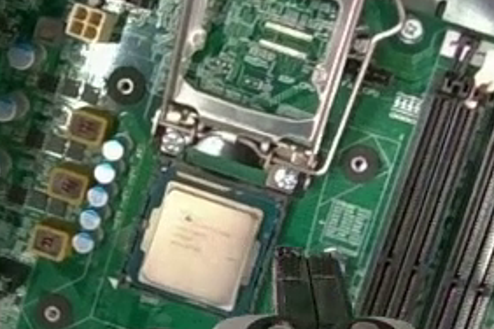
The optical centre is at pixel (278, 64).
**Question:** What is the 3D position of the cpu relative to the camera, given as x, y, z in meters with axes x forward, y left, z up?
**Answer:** (0.207, 0.024, -0.052)

